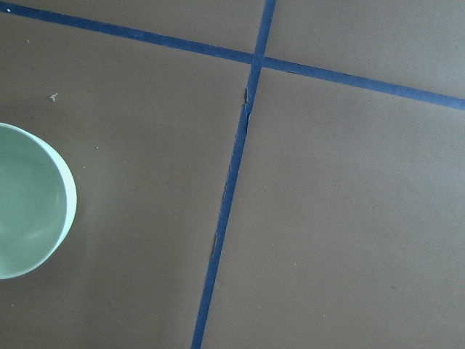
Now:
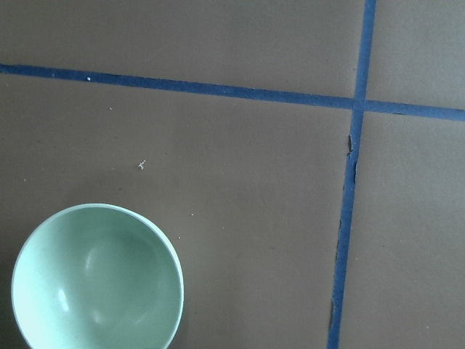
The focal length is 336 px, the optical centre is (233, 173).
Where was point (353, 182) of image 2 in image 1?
[245, 132]
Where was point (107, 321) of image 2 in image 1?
[11, 234]
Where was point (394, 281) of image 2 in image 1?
[271, 222]
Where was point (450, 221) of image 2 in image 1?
[326, 174]
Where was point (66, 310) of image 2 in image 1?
out of view
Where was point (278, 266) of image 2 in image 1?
[171, 200]
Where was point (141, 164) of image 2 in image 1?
[53, 96]
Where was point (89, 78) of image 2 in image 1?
[8, 10]
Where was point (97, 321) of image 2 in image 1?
[2, 233]
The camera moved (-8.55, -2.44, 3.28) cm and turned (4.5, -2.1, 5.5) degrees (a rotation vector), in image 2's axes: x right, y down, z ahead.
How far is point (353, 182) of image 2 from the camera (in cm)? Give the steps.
Same point in image 1: (245, 132)
Lens distortion: small
Without the rotation = (245, 132) rotated by (-4.5, 2.1, -5.5) degrees = (255, 157)
Shift in x = 255 - 353 = -98 px
Pixels from centre = 255 - 233 = 22 px
Depth = (focal length * move right - pixels from centre * move ahead) / shift = (336 * (-8.55) - 22 * 3.28) / (-98) = (-2872.8 - 72.16) / (-98) = -2944.96 / (-98) = 30.1 cm
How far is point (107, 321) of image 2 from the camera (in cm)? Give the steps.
Same point in image 1: (11, 234)
Lens distortion: small
Without the rotation = (11, 234) rotated by (-4.5, 2.1, -5.5) degrees = (32, 280)
Shift in x = 32 - 107 = -75 px
Pixels from centre = 32 - 233 = -201 px
Depth = (focal length * move right - pixels from centre * move ahead) / shift = (336 * (-8.55) - (-201) * 3.28) / (-75) = (-2872.8 - (-659.28)) / (-75) = -2213.52 / (-75) = 29.5 cm
